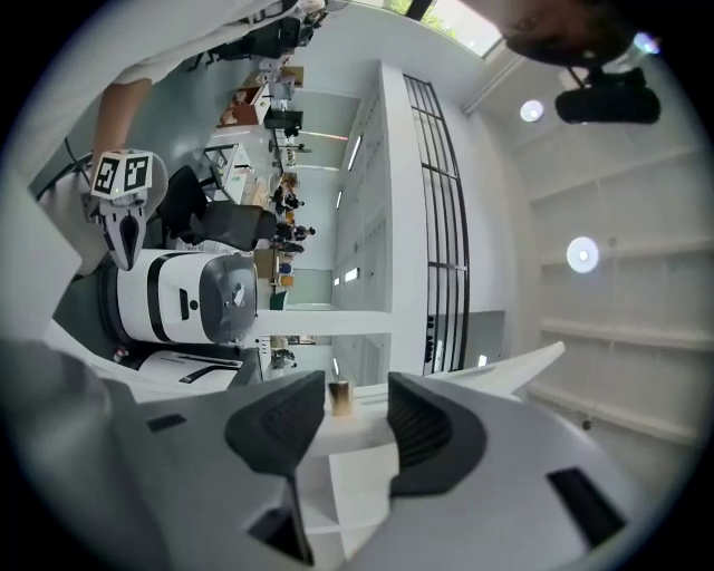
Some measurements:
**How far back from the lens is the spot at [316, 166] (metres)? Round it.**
Maybe 5.60 metres.

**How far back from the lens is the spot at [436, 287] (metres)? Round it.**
Maybe 2.14 metres.

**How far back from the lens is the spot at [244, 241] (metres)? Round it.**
Maybe 1.29 metres.

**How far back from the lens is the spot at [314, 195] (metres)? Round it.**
Maybe 5.93 metres.

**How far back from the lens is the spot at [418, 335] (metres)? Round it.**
Maybe 1.86 metres.

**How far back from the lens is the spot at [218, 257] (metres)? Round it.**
Maybe 0.79 metres.

